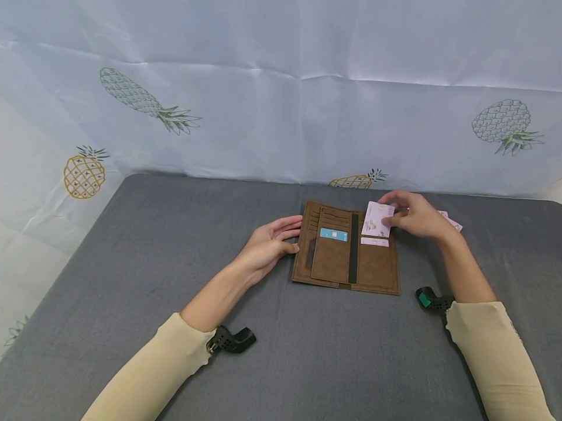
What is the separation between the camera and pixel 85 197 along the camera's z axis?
0.658 metres

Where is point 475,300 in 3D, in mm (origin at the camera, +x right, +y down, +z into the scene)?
(281, 145, 360)

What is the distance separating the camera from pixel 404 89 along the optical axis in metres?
0.392

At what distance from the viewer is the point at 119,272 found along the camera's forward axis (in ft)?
1.682

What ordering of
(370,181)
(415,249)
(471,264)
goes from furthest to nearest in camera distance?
(370,181) → (415,249) → (471,264)

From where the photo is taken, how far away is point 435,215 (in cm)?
42.7

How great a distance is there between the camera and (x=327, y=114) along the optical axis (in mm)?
446

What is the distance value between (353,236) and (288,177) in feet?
0.685

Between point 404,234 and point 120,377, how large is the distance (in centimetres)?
49.8

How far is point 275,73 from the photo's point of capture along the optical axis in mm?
394

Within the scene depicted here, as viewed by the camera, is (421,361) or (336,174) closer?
(421,361)

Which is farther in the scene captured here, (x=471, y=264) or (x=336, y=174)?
(x=336, y=174)

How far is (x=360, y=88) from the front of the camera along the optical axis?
39.7 centimetres

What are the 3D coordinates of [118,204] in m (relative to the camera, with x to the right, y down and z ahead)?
(-0.334, -0.013, 0.604)

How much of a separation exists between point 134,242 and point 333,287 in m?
0.388

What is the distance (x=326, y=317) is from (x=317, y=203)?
0.241m

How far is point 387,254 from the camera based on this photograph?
495 mm

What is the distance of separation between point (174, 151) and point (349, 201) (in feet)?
1.276

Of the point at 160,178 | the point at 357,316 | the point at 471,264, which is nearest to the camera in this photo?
the point at 471,264

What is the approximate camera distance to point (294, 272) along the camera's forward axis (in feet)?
1.544

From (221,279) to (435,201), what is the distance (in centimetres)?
49.7

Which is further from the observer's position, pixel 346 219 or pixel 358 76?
pixel 346 219

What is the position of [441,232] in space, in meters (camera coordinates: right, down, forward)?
(0.255, 0.039, 0.403)
